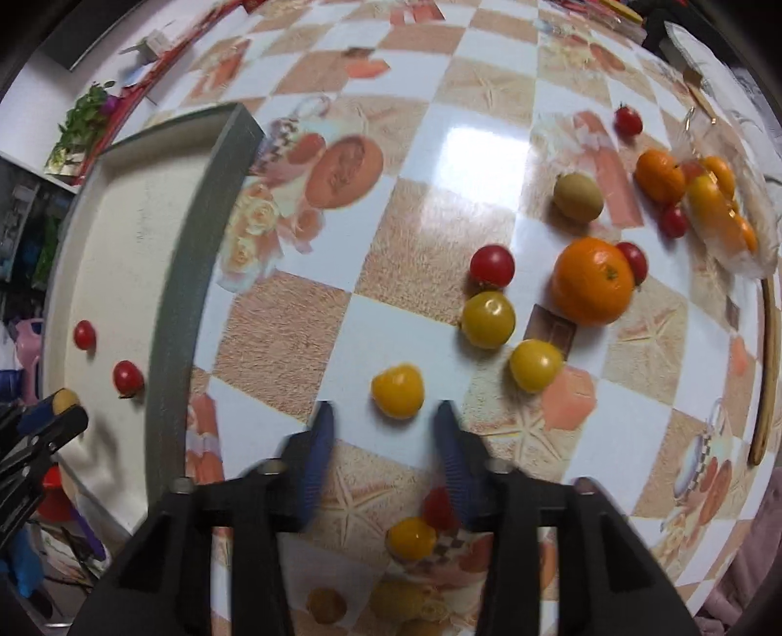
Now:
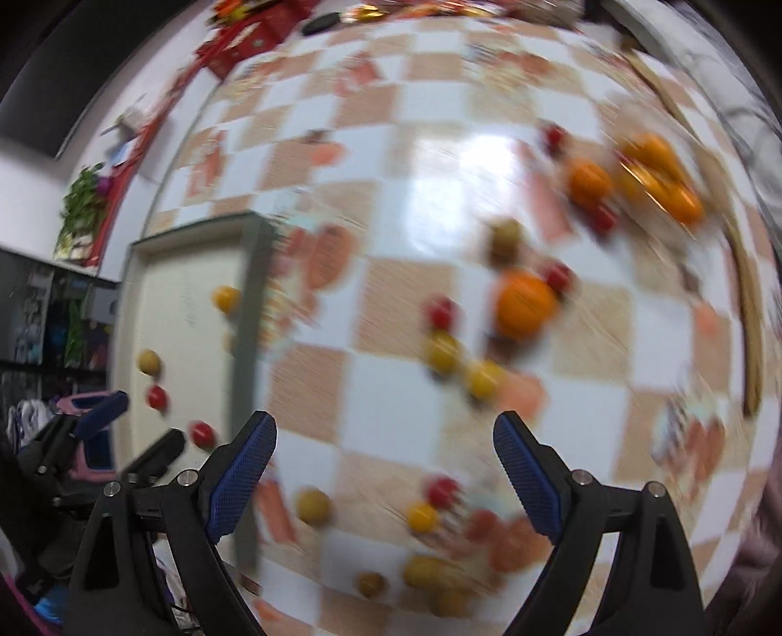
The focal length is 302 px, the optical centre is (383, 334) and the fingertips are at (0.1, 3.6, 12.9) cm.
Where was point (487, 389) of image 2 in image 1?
[539, 378]
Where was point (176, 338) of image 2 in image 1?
[121, 261]
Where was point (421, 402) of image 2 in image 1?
[440, 381]
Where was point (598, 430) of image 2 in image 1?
[637, 453]
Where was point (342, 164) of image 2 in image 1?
[383, 81]
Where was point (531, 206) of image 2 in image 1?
[600, 177]
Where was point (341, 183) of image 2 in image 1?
[378, 97]
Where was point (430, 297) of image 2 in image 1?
[473, 242]
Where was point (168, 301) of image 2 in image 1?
[123, 216]
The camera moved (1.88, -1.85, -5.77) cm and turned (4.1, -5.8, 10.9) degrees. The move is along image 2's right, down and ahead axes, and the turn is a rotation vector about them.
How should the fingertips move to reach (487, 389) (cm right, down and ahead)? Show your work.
In image 1: (539, 378)
Lens distortion: too large to triangulate
Depth by eye ~ 15.7 cm
Right of the camera ~ 5.7 cm
Down from the camera ~ 3.0 cm
Offset = (right, down, depth) - fingertips = (5.7, 3.0, 15.7) - (0.1, 3.6, 12.9) = (5.6, -0.6, 2.8) cm
Would closing now pinch that exact spot? no
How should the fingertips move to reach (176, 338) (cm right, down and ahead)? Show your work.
In image 1: (121, 261)
Lens distortion: too large to triangulate
Depth by eye ~ 24.1 cm
Right of the camera ~ -20.1 cm
Down from the camera ~ 0.4 cm
Offset = (right, down, depth) - fingertips = (-20.1, 0.4, 24.1) - (0.1, 3.6, 12.9) = (-20.2, -3.2, 11.2) cm
Would closing now pinch that exact spot? no
